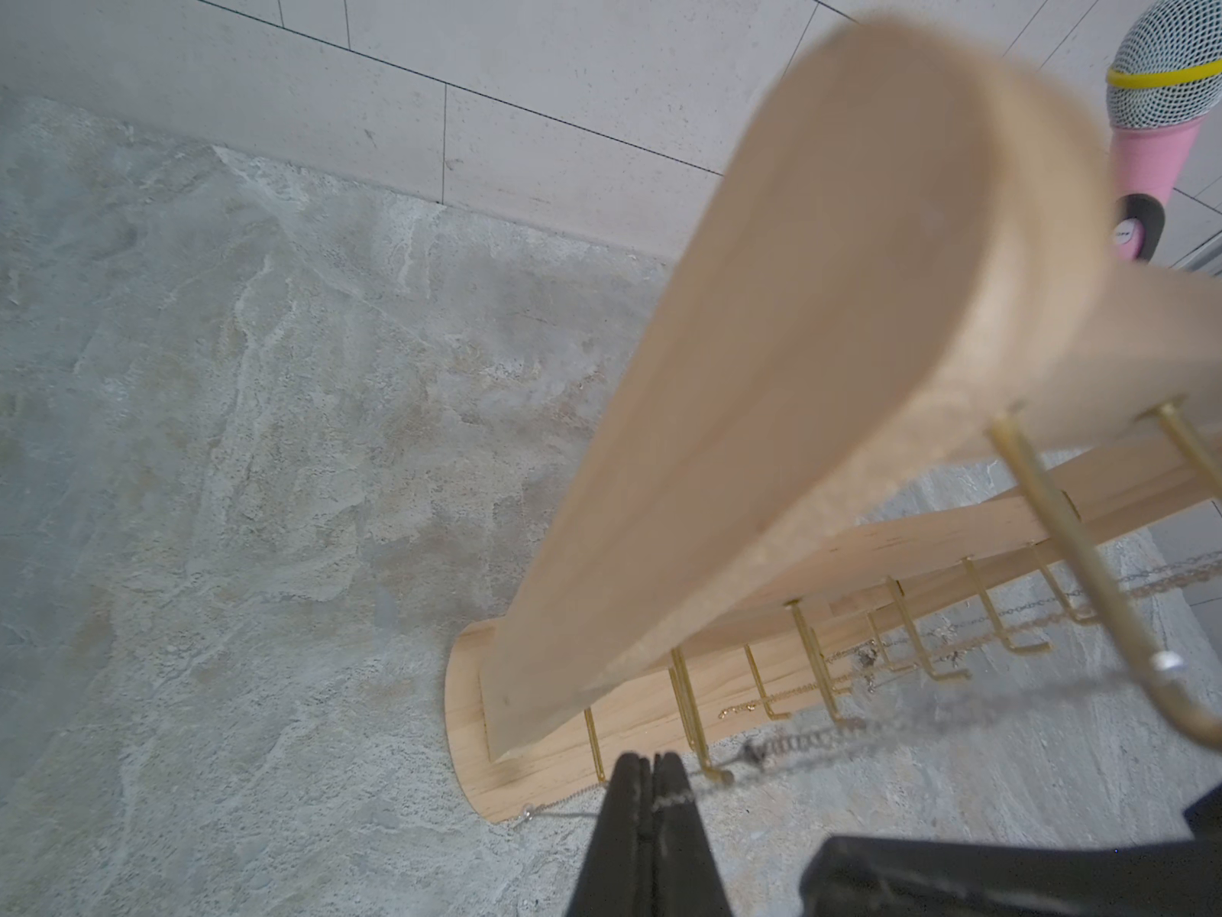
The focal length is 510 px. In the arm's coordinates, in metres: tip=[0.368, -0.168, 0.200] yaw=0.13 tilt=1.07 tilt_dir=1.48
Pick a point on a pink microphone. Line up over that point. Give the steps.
Pink microphone: pixel (1188, 46)
Spot straight below the gripper: (513, 804)
Error right in the picture ≈ 0.223 m
Error up in the picture ≈ 0.269 m
Picture right, in the arm's axes = (cos(yaw), sin(yaw)) = (cos(0.13), sin(0.13)) = (0.992, 0.130)
Picture up, in the arm's axes = (-sin(yaw), cos(yaw)) = (-0.130, 0.992)
Move = error right × picture right + error up × picture up = 0.223 × (0.992, 0.130) + 0.269 × (-0.130, 0.992) = (0.186, 0.296) m
New position = tip + move = (0.368, -0.168) + (0.186, 0.296) = (0.554, 0.128) m
Distance to move = √(0.186² + 0.296²) = 0.350 m
Already lined up (within 0.02 m)? 0.350 ≥ 0.02, so no
